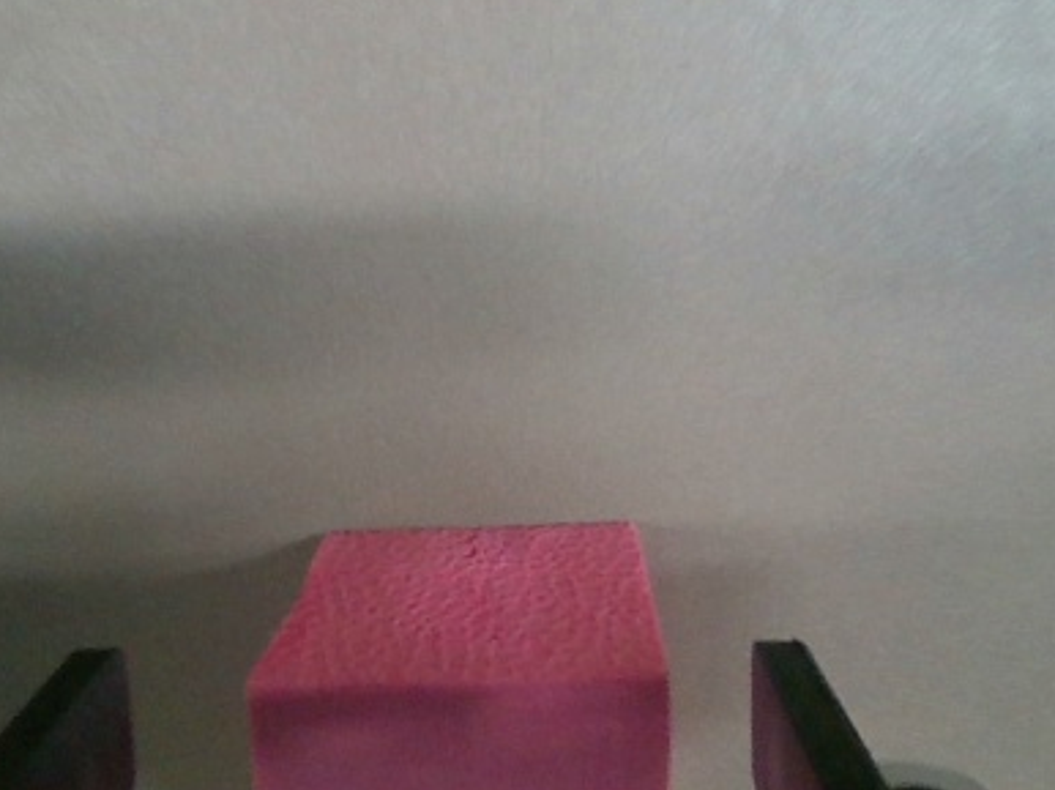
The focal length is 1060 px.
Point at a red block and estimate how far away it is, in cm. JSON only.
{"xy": [463, 720], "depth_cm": 14.0}
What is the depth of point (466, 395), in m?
0.198
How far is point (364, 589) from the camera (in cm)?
17.4
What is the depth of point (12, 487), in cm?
20.3
